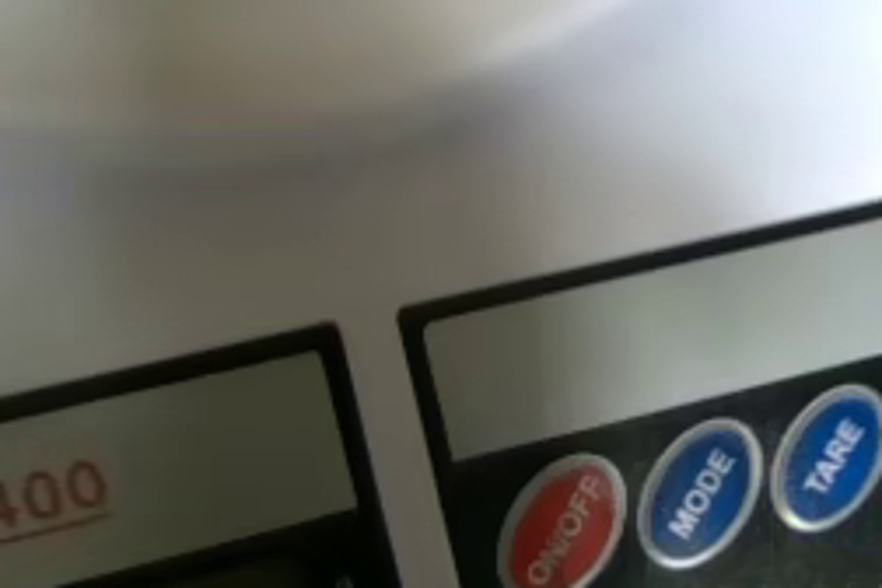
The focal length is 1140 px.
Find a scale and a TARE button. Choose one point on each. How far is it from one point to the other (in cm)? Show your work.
Scale: at (89, 428), depth ~ 9.9 cm
TARE button: at (834, 453), depth ~ 11.6 cm
Offset in the image plane ~ 6.9 cm
Depth offset = 11.6 - 9.9 = 1.7 cm
Distance = sqrt(offset in the image plane**2 + depth offset**2) = sqrt(6.9**2 + 1.7**2) = 7.1 cm
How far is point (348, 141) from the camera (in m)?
0.103
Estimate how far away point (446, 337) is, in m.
0.106
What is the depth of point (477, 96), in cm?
10.6
